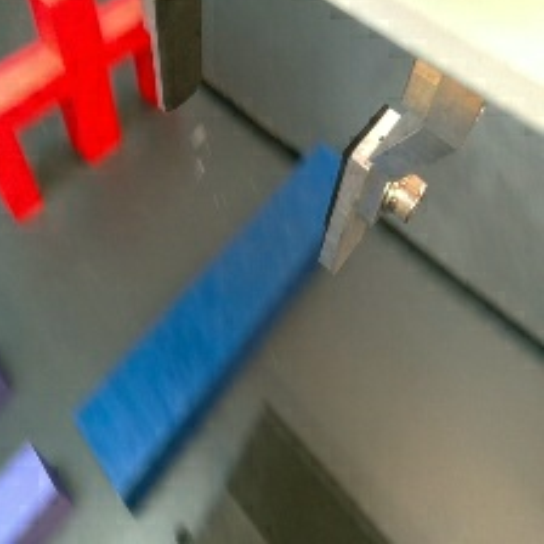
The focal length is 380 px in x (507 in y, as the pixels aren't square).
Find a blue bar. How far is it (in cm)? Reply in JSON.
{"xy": [142, 414], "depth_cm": 17.4}
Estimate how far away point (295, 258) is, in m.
0.217
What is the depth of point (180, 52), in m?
0.166
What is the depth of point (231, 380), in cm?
21.5
